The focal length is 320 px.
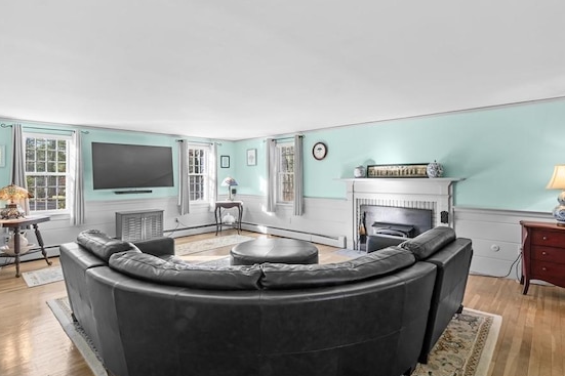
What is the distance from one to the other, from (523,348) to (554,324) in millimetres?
706

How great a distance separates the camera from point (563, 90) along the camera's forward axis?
11.0ft

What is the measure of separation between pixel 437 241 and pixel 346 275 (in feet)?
3.57

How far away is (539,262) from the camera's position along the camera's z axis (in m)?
3.44

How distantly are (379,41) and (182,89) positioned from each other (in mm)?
2119

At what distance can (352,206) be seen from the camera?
18.7 ft

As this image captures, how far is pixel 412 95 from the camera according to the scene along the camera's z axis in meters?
3.62

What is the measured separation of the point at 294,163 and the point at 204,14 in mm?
4772

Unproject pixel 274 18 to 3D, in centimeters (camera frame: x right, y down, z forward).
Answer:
(-5, -101, 187)

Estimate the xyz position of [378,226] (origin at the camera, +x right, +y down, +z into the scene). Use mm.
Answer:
(1635, 657, 5304)

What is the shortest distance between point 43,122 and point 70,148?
58 cm

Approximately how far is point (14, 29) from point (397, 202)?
4.89 m

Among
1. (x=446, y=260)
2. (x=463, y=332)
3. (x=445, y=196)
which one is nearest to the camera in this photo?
(x=446, y=260)

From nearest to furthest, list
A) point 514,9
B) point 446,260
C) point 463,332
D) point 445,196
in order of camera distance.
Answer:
point 514,9, point 446,260, point 463,332, point 445,196

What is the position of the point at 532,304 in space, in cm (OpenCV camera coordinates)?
(264, 123, 327)

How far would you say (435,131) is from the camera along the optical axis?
15.4ft

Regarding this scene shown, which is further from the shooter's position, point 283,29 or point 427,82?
point 427,82

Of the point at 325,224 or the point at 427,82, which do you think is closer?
the point at 427,82

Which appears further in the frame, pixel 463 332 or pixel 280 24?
pixel 463 332

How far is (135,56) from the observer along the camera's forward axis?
2448 millimetres

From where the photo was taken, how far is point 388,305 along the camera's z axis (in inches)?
69.2

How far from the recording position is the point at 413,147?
493cm

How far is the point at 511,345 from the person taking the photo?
8.17 feet
